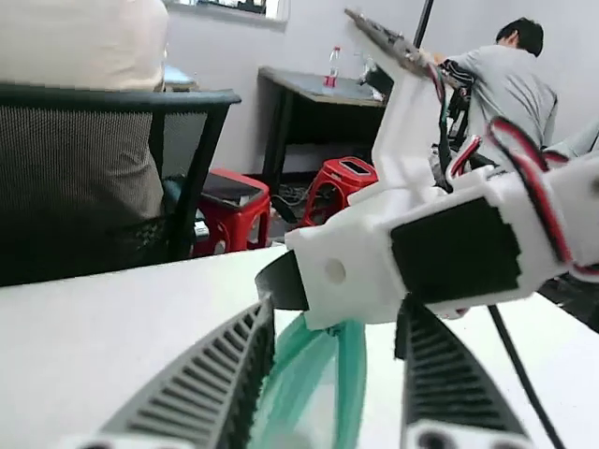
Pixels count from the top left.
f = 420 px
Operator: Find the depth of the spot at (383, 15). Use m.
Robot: 2.434
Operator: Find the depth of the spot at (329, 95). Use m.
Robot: 2.051
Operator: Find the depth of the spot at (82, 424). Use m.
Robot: 0.323
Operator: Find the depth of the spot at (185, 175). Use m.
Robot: 0.723
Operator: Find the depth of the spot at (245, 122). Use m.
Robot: 2.409
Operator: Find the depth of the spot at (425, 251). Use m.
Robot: 0.131
